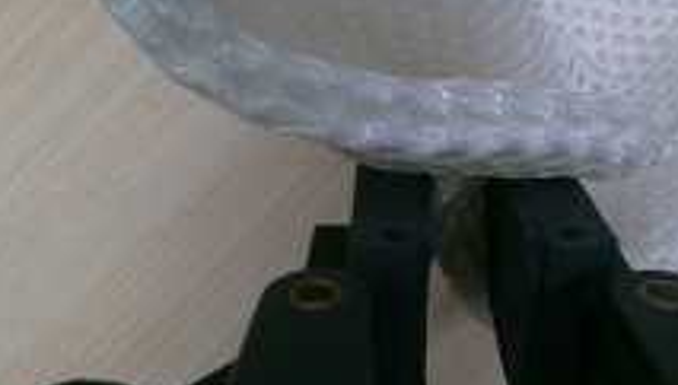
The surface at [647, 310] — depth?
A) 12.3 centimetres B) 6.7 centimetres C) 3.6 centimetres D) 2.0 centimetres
B
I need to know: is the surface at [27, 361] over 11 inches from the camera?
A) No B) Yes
A
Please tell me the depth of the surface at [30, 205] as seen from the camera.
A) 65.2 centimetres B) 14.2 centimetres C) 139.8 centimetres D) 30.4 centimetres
B
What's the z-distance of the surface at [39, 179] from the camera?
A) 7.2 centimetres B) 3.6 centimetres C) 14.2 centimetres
C
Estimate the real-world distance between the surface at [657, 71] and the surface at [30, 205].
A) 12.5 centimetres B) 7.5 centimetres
A
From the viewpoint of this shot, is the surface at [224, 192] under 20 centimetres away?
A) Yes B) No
A
